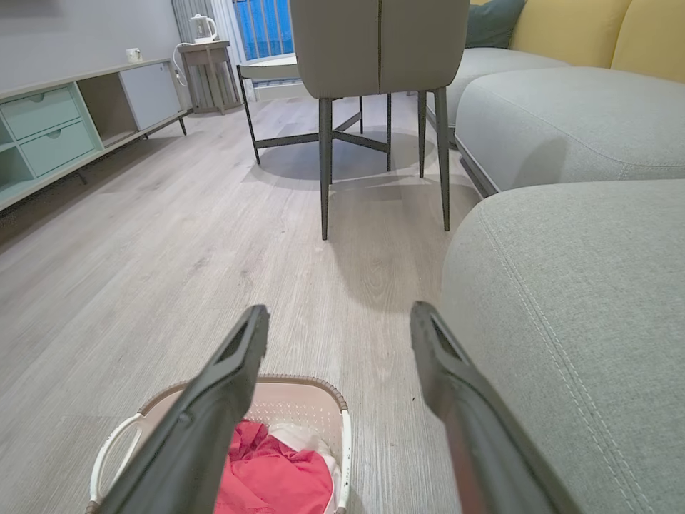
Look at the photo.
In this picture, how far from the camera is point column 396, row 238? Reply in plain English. Close to 1055 mm.
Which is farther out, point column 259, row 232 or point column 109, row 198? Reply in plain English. Probably point column 109, row 198.
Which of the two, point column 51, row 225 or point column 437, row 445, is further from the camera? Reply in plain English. Looks like point column 51, row 225.
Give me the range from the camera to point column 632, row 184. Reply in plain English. It's roughly 428 mm from the lens.
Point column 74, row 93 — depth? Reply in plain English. It's roughly 1552 mm from the lens.
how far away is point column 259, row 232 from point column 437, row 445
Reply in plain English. 857 mm or so.
